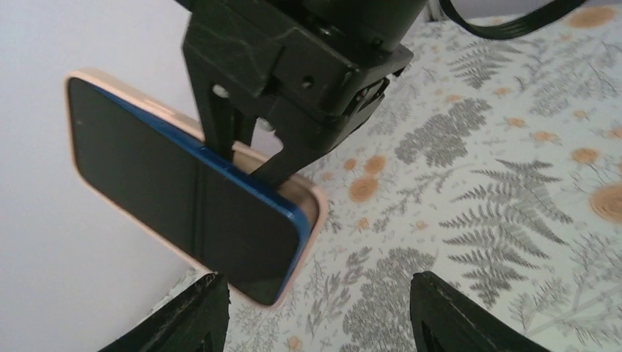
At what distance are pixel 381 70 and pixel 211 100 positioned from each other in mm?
69

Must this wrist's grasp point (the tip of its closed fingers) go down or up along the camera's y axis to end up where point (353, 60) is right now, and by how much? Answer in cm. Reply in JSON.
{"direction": "up", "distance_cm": 6.1}

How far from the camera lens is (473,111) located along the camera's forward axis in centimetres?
39.6

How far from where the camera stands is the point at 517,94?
379mm

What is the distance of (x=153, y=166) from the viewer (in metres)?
0.156

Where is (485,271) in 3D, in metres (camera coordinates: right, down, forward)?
(0.148, 0.083, 0.269)

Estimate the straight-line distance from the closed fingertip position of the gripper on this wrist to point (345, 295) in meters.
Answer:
0.241

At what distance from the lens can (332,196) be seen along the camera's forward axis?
1.376ft

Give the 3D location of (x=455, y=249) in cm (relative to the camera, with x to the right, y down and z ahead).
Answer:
(13.4, 6.9, 29.4)

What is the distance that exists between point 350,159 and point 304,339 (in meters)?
0.239

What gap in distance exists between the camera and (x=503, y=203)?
0.300 m

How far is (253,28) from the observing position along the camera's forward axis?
0.076 metres

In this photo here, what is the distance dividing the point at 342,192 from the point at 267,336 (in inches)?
7.50

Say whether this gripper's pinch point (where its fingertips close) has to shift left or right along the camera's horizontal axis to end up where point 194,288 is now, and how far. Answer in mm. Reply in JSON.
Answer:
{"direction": "left", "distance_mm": 31}

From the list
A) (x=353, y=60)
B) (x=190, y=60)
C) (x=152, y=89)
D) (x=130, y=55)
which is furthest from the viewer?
(x=152, y=89)

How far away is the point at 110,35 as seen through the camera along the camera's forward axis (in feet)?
1.102

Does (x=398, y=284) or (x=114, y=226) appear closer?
(x=398, y=284)

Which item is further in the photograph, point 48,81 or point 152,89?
point 152,89

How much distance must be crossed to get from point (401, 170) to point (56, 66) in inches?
15.37

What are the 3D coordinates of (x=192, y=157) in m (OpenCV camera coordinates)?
(-0.053, -0.008, 0.141)

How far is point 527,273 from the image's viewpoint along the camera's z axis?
25.3 centimetres

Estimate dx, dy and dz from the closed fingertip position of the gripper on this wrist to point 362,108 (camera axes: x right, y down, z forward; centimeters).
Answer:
(1.3, -5.4, 0.1)

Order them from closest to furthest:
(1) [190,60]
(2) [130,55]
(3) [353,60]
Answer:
1. (3) [353,60]
2. (1) [190,60]
3. (2) [130,55]

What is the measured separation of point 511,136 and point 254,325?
351 mm

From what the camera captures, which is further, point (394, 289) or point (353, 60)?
point (394, 289)

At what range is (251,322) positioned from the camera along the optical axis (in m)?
0.352

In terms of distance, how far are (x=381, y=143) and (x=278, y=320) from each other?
0.261 metres
